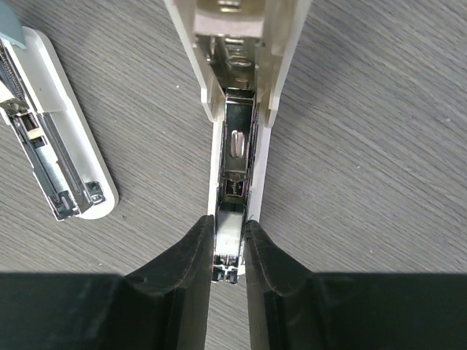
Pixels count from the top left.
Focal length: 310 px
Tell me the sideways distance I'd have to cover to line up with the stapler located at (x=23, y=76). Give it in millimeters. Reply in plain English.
The TCP must translate sideways to align with the stapler located at (x=23, y=76), by 94 millimeters left.
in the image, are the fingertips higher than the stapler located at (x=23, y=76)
No.
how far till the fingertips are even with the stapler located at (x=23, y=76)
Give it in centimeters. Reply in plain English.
The along-axis distance from the fingertips to the stapler located at (x=23, y=76) works out to 4.7 centimeters.
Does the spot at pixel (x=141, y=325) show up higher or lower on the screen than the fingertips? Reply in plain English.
The spot at pixel (x=141, y=325) is lower in the 2D image.
